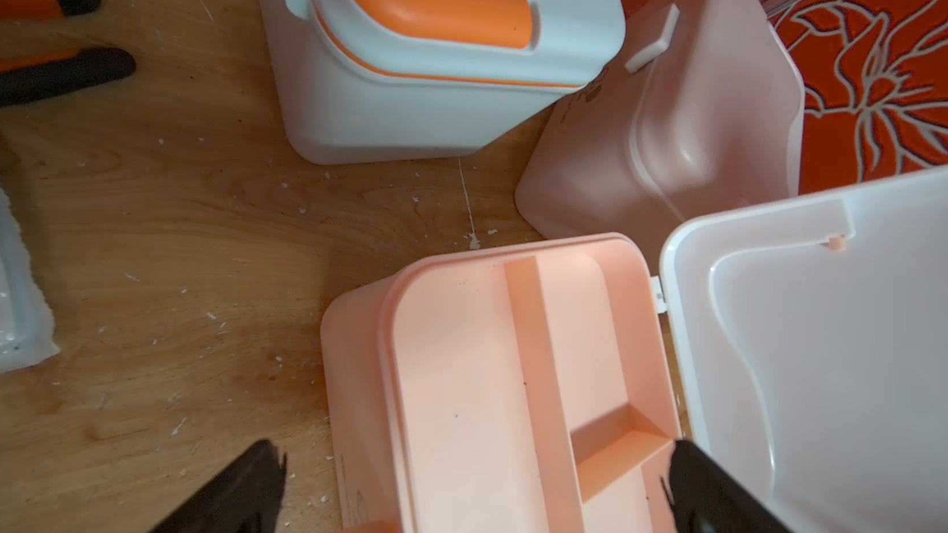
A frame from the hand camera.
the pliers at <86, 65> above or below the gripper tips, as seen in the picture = above
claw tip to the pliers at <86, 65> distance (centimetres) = 25.1
